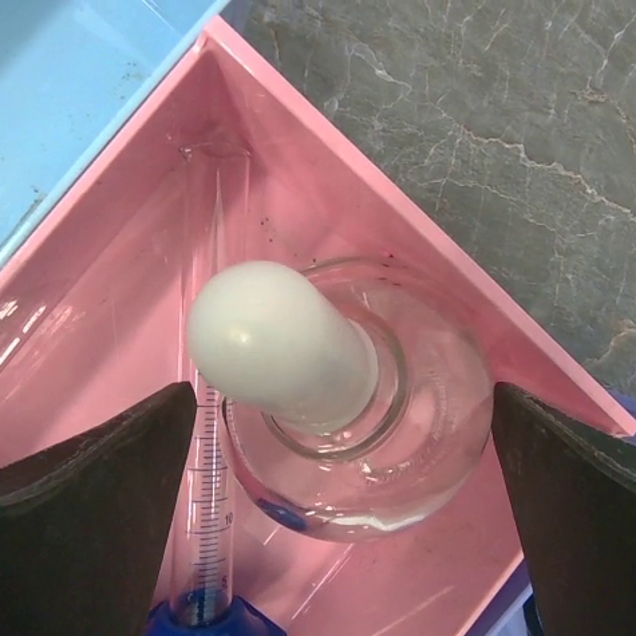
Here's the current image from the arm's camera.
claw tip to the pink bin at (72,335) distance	93 mm
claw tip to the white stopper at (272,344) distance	61 mm
